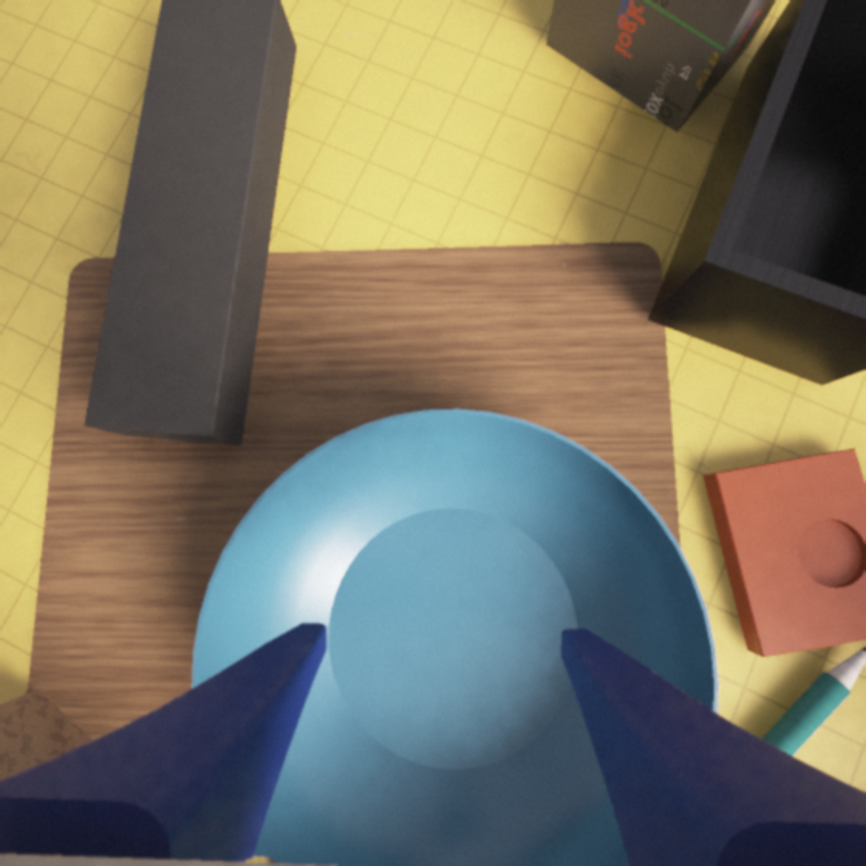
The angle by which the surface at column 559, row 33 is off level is 90 degrees.
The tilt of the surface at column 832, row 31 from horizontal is 90 degrees.
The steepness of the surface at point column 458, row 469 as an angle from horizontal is 41 degrees.
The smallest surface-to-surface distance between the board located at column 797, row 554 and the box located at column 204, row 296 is 0.186 metres.
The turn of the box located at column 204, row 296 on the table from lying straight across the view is 85 degrees.
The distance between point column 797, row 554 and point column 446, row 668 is 0.136 metres.
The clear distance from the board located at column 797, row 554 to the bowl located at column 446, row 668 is 0.039 metres.
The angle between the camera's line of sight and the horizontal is 81 degrees.
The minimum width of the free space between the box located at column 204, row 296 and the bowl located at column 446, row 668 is 0.037 metres.
